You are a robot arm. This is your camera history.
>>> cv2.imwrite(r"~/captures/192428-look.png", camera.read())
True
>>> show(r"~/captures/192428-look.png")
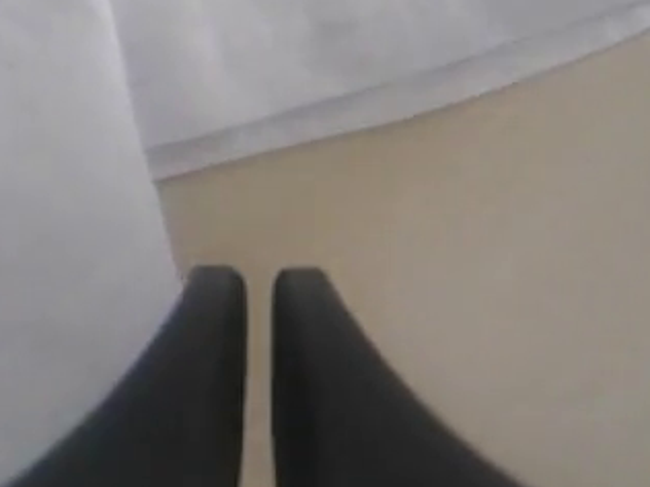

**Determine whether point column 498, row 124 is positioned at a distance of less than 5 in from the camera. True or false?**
false

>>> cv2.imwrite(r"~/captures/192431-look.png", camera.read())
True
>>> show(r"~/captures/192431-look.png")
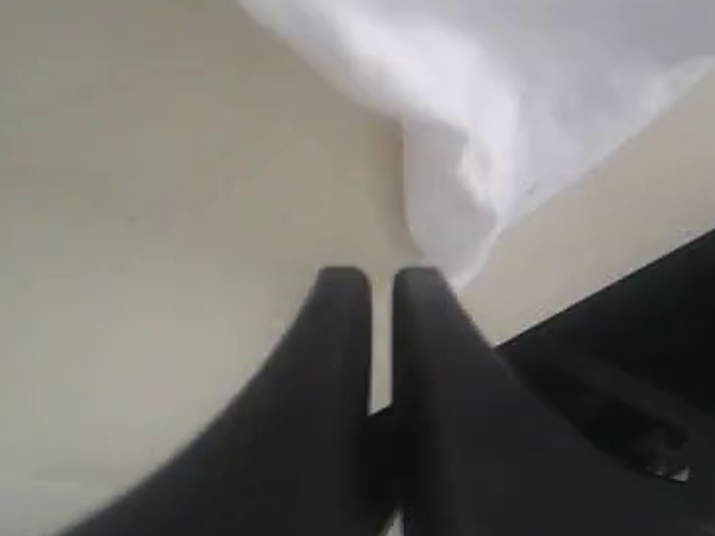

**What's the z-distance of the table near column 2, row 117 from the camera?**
around 6.7 in

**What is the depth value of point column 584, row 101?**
around 9.3 in

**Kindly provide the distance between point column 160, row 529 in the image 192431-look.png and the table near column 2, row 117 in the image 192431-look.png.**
around 4.7 in

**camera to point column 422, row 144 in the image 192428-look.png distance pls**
around 9.1 in

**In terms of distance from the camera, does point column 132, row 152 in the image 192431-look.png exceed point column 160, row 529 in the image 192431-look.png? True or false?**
true

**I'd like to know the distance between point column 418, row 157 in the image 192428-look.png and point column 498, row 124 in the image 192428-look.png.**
around 0.9 in

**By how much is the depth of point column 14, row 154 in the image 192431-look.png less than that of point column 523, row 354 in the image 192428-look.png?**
3.0 in

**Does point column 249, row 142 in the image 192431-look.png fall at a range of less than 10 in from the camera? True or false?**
true

